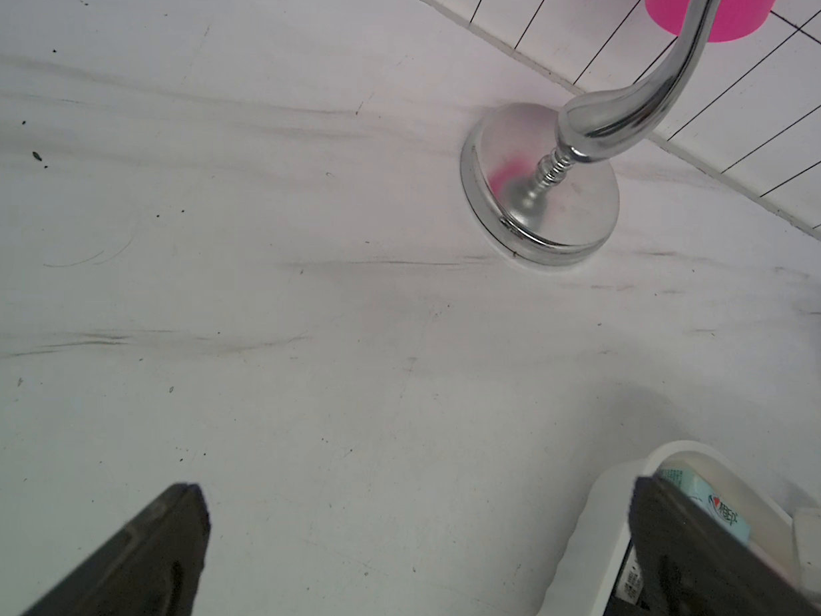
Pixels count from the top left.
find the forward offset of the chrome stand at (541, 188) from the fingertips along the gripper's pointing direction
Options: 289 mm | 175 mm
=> 289 mm
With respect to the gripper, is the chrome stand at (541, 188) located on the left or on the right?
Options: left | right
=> right
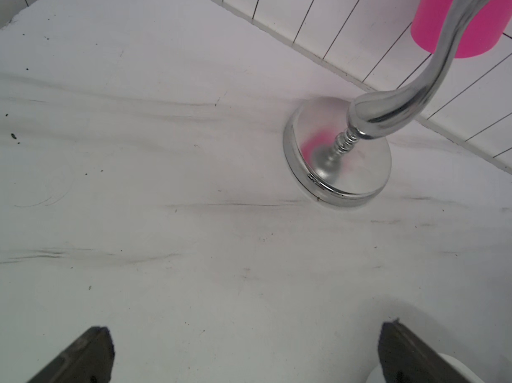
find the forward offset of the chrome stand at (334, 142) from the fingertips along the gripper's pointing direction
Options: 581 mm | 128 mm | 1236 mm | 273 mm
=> 273 mm
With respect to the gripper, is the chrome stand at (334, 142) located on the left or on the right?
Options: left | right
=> right
